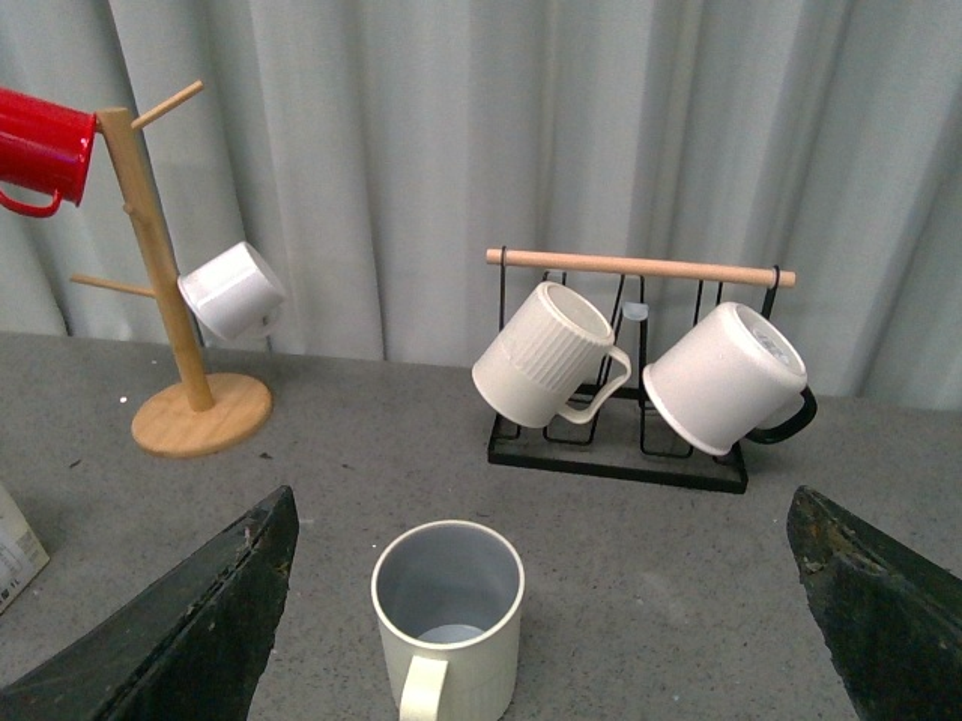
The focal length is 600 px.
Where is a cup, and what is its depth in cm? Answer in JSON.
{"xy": [448, 579], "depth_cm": 37.8}
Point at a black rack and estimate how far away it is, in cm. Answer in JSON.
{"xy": [626, 443], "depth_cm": 56.3}
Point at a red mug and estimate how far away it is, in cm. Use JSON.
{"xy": [45, 135], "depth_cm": 41.3}
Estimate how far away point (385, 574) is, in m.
0.334
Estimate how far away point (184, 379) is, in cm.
57.5
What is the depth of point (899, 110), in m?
0.510
